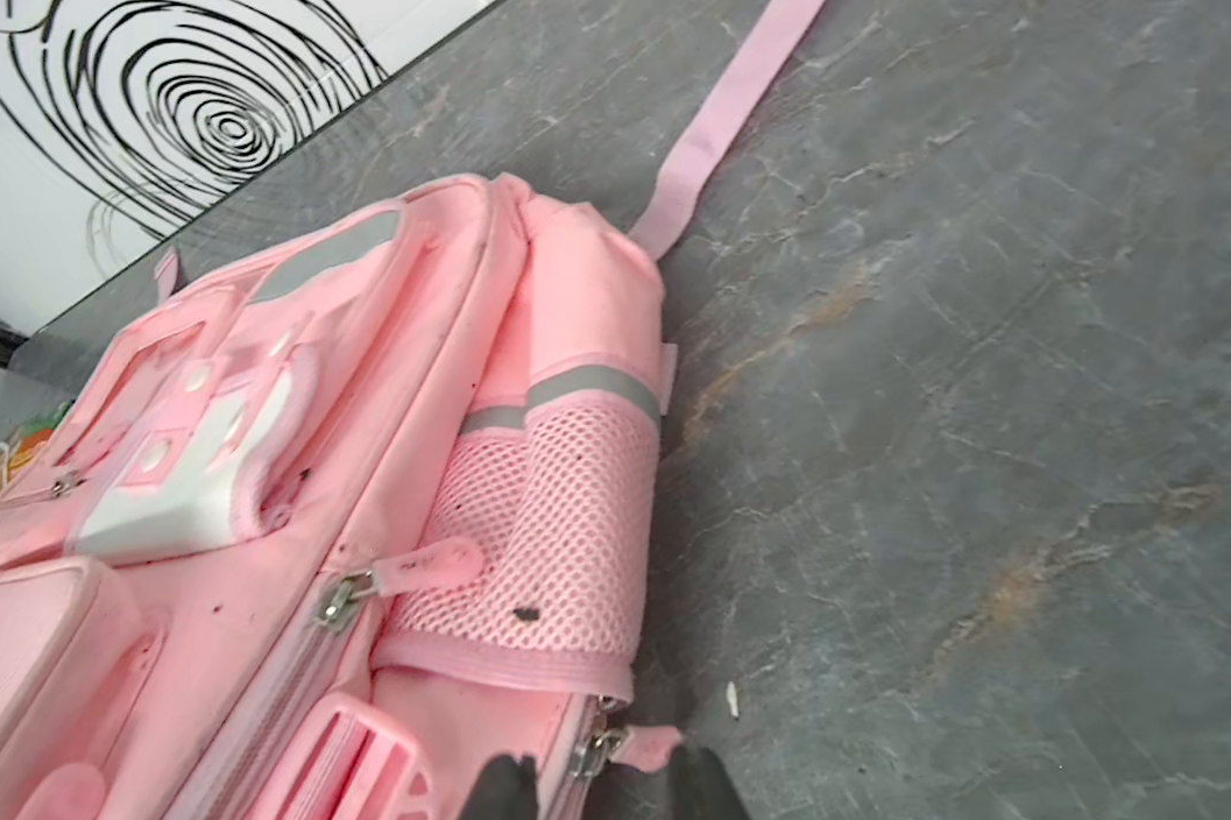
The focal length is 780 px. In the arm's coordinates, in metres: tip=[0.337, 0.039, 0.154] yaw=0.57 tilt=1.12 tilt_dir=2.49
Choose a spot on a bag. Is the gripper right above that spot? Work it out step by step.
Bag: at (104, 808)
Where the gripper would land: (930, 811)
Error right in the image: about -0.150 m
Error up in the image: about 0.003 m
Image right, in the arm's axes = (cos(yaw), sin(yaw)) = (cos(0.57), sin(0.57)) = (0.842, 0.540)
Image up, in the arm's axes = (-sin(yaw), cos(yaw)) = (-0.540, 0.842)
Move = error right * image right + error up * image up = -0.150 * (0.842, 0.540) + 0.003 * (-0.540, 0.842) = (-0.128, -0.078) m
Target = tip + move = (0.337, 0.039) + (-0.128, -0.078) = (0.209, -0.039) m
Distance to move = sqrt((-0.128)^2 + (-0.078)^2) = 0.150 m
Lined up (within 0.02 m)? 0.150 >= 0.02, so no
